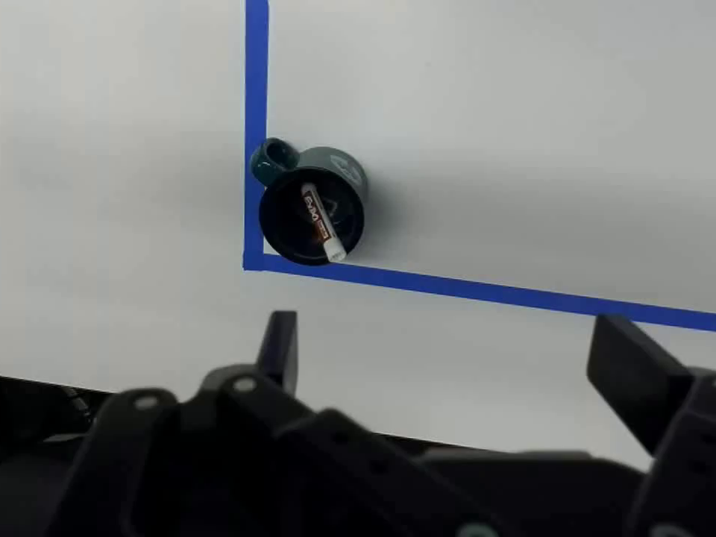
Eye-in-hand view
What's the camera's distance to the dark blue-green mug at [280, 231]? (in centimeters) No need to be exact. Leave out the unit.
55
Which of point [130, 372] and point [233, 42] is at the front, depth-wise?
point [233, 42]
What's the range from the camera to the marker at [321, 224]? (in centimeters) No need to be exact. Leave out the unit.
54
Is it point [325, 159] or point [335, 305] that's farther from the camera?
point [335, 305]
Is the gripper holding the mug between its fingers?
No
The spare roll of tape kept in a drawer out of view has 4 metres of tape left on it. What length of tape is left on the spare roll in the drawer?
There are 4 metres of tape left on the spare roll.
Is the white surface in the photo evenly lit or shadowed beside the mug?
Shadowed
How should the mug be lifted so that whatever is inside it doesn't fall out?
Keep it upright and lift it steadily by its handle or sides.
